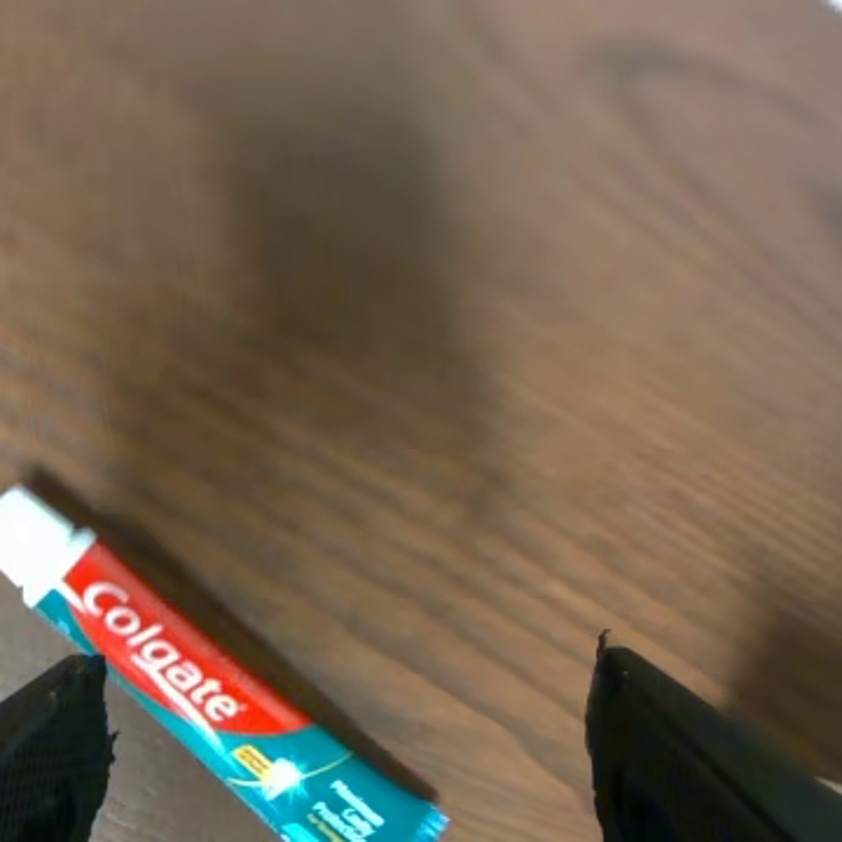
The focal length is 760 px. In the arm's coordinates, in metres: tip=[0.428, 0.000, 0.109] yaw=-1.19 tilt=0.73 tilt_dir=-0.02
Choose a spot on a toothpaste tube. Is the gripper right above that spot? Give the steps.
Toothpaste tube: pixel (202, 679)
Where the gripper would land: (197, 637)
Gap right in the image ≈ 0.001 m
Gap up in the image ≈ -0.010 m
Image right, in the arm's axes = (cos(yaw), sin(yaw)) = (cos(-1.19), sin(-1.19)) = (0.372, -0.928)
Image up, in the arm's axes = (-sin(yaw), cos(yaw)) = (0.928, 0.372)
Move = gap right × image right + gap up × image up = 0.001 × (0.372, -0.928) + (-0.010) × (0.928, 0.372) = (-0.009, -0.005) m
Goal = tip + move = (0.428, 0.000) + (-0.009, -0.005) = (0.419, -0.005) m
Length of the move = √((-0.009)² + (-0.005)²) = 0.010 m
Lined up (within 0.02 m)? 0.010 < 0.02, so yes
